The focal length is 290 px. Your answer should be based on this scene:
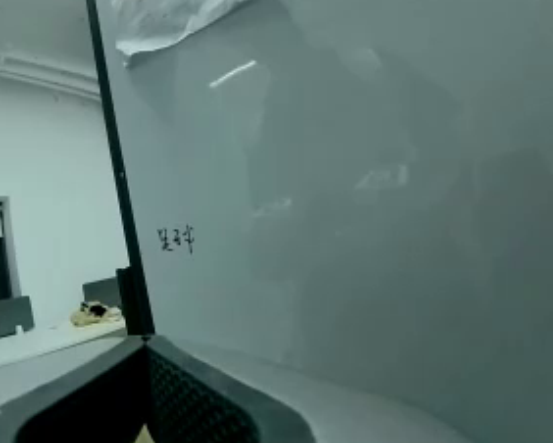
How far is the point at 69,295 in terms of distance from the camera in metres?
1.86

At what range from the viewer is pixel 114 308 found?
192.1cm

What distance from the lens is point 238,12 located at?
0.830 ft

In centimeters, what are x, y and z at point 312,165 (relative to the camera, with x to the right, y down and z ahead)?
(3.0, -4.5, 25.0)

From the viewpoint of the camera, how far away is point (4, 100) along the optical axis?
1.51 m

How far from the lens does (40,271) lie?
1.68 metres

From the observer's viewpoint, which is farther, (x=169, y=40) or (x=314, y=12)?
(x=169, y=40)

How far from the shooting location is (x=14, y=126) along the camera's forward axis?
1588 millimetres

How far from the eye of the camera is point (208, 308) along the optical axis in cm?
29.4

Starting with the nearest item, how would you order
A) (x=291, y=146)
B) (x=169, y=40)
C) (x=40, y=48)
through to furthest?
1. (x=291, y=146)
2. (x=169, y=40)
3. (x=40, y=48)

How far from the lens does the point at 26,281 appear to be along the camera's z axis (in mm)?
1574

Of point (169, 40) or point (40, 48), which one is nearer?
point (169, 40)

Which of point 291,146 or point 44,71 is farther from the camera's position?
point 44,71

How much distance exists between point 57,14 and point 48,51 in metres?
0.59

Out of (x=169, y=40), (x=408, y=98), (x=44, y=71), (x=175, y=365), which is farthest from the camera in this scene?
(x=44, y=71)

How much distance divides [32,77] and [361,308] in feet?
8.51

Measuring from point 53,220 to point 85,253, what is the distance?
38.8 centimetres

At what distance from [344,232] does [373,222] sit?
0.02 meters

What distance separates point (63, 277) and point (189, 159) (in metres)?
2.22

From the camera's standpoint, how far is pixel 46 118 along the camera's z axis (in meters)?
1.85

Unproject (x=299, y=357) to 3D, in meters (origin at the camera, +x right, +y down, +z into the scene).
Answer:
(0.025, 0.120, 0.267)

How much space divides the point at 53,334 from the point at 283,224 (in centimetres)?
189.3

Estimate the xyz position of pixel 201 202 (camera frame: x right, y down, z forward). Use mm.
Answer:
(-73, -18, 287)
